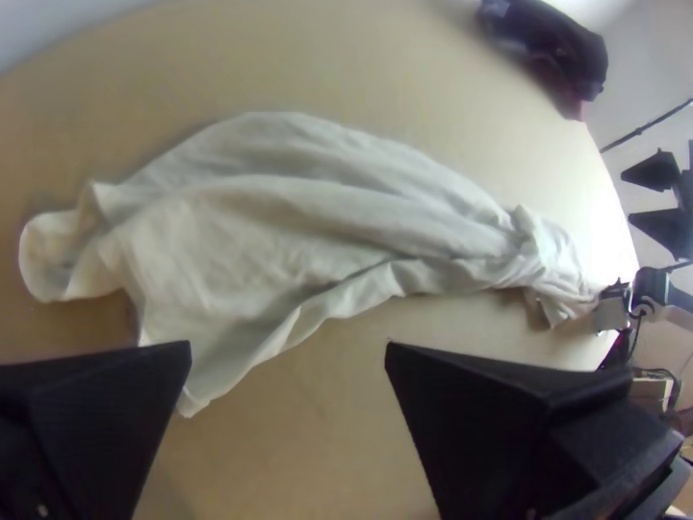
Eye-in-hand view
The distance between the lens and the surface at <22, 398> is 3 centimeters.
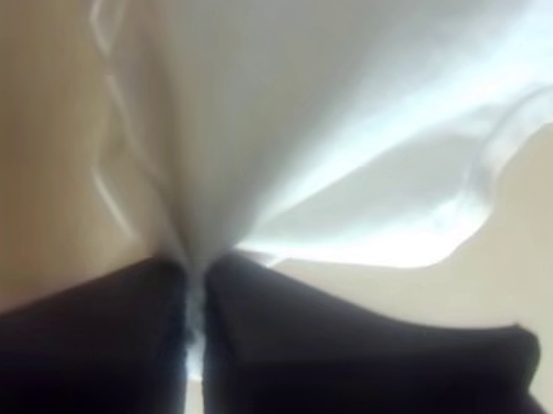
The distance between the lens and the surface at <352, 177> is 24 centimeters.
